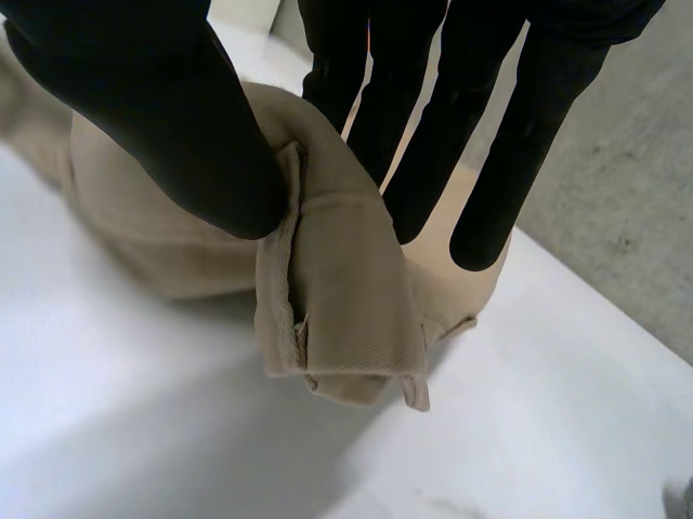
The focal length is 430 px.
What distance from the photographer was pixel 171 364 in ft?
0.700

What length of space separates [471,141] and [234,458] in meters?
0.628

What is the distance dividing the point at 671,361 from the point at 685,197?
211 mm

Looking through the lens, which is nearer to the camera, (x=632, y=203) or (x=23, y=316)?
(x=23, y=316)

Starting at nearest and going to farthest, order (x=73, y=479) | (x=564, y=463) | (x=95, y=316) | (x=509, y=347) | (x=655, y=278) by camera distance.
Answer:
(x=73, y=479) < (x=95, y=316) < (x=564, y=463) < (x=509, y=347) < (x=655, y=278)

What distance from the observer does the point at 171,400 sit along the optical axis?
20.1 cm

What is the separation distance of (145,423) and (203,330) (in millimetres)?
58

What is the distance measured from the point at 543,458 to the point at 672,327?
1.416 ft

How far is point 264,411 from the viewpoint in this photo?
0.217 m

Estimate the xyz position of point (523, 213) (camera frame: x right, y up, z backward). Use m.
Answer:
(0.283, 0.066, -0.665)

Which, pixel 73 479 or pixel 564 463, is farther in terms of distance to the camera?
pixel 564 463

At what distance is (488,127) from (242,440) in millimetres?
620

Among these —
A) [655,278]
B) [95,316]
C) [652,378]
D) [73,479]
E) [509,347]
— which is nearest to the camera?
[73,479]

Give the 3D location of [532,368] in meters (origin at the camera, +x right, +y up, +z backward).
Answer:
(0.159, -0.094, -0.356)

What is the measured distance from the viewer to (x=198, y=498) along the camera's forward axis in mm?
175

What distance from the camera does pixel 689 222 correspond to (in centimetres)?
54.0

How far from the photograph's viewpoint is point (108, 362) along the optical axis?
201mm

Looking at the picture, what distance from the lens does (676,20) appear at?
0.514m

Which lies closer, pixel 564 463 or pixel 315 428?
pixel 315 428

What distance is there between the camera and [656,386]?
1.480ft

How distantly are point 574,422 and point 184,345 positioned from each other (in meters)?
0.292

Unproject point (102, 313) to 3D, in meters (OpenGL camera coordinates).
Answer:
(-0.124, -0.029, -0.218)

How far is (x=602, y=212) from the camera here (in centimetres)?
59.8
